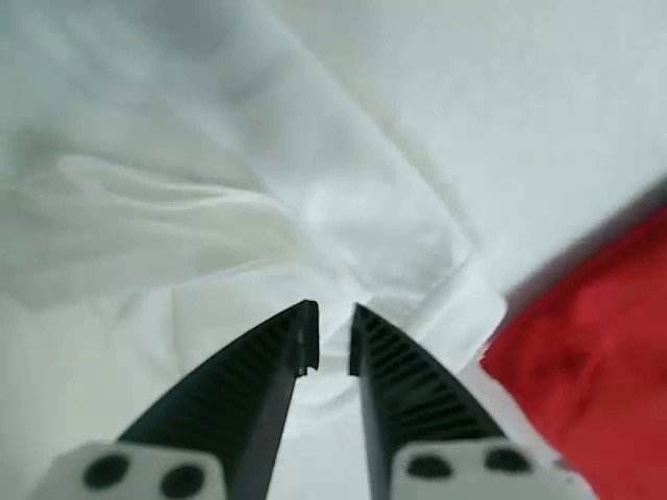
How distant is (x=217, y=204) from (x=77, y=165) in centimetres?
4.8

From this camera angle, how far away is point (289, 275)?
0.588 feet

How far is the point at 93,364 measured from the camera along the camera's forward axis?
19.6 cm

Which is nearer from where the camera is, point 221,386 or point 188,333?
point 221,386

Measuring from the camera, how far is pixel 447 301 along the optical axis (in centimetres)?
18.3

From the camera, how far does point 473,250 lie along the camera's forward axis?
0.573ft

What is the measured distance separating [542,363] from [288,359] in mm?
103

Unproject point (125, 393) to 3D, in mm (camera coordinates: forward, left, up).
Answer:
(202, 94, -61)

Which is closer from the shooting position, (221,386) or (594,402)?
(221,386)

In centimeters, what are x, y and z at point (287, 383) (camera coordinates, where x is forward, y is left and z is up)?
(11.2, 1.4, -3.2)

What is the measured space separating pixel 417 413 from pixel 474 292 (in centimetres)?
9.9

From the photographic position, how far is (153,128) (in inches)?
6.22

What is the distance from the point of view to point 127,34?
0.483 feet

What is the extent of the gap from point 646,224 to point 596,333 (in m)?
0.043

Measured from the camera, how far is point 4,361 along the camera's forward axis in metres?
0.196

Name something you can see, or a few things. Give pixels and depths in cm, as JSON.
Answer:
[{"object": "folded red shirt", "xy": [594, 366], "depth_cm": 16.4}, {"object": "white shirt", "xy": [313, 199], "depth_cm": 16.8}]

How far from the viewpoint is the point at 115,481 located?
0.229 feet

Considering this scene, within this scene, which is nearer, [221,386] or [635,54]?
[221,386]
